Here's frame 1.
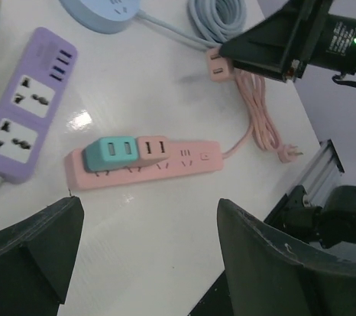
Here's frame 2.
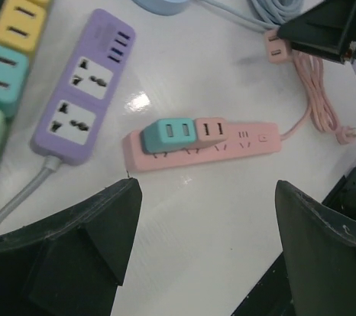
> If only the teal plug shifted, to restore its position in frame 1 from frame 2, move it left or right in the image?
left
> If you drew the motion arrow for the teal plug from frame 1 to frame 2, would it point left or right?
right
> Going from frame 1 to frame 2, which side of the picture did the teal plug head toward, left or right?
right
